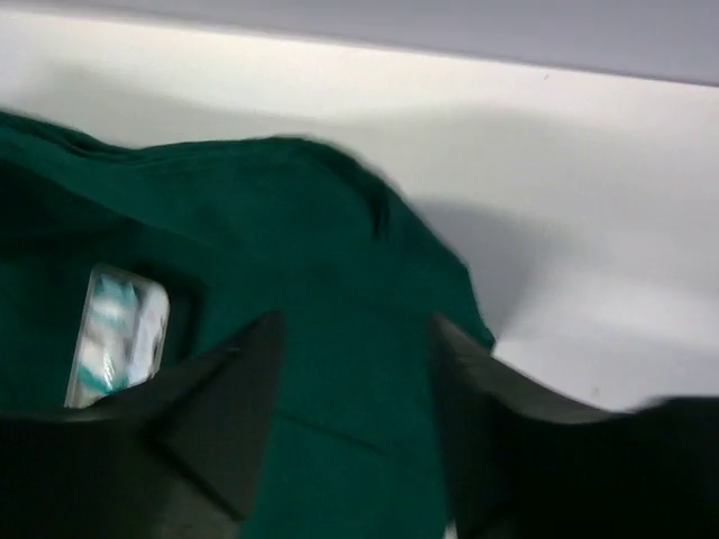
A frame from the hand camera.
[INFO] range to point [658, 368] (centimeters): 27.6
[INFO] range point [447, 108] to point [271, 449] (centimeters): 30.0
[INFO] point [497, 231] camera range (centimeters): 30.7
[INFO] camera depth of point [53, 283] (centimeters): 41.8
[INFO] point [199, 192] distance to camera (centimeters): 34.1
